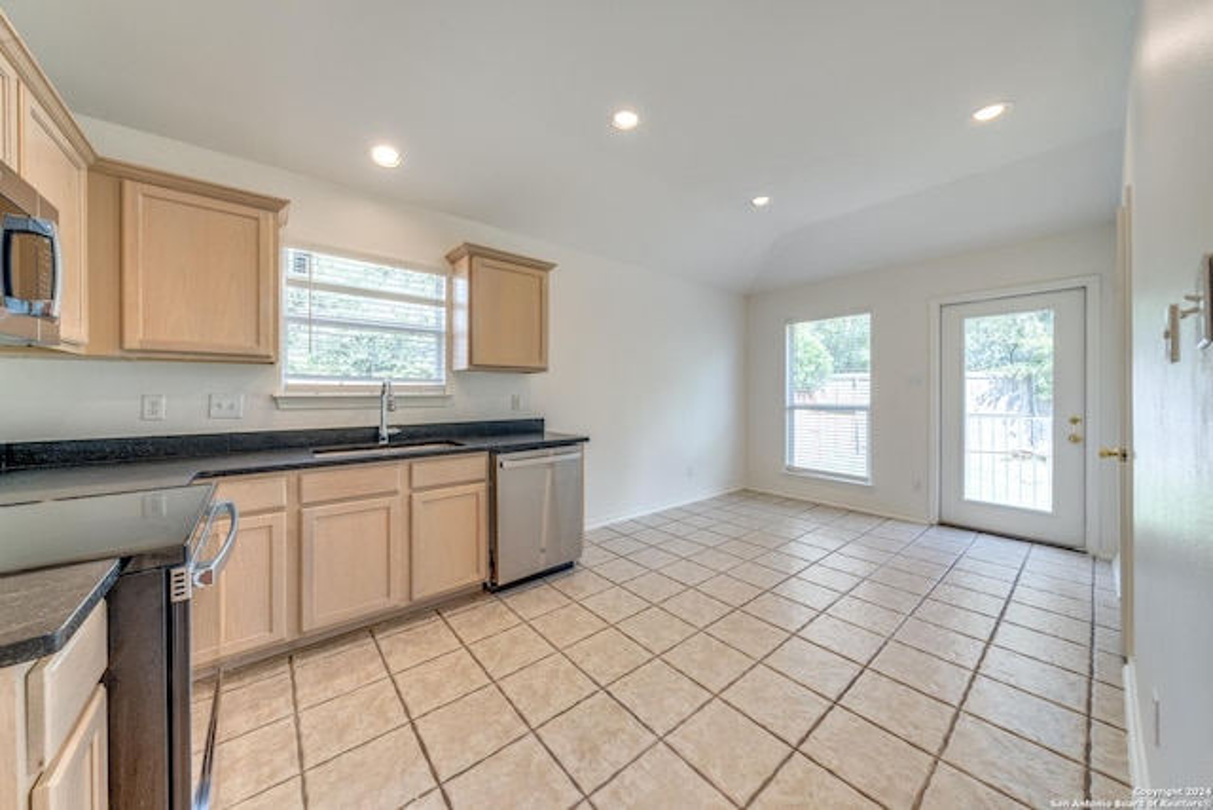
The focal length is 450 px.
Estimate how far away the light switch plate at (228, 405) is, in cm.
233.8
